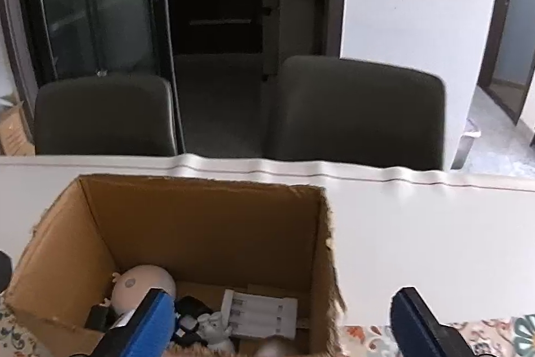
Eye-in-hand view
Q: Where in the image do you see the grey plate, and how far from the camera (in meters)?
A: This photo doesn't show any grey plate.
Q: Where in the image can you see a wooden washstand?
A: This photo doesn't show any wooden washstand.
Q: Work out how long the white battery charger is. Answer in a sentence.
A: A ruler laid along the white battery charger would read about 0.076 m.
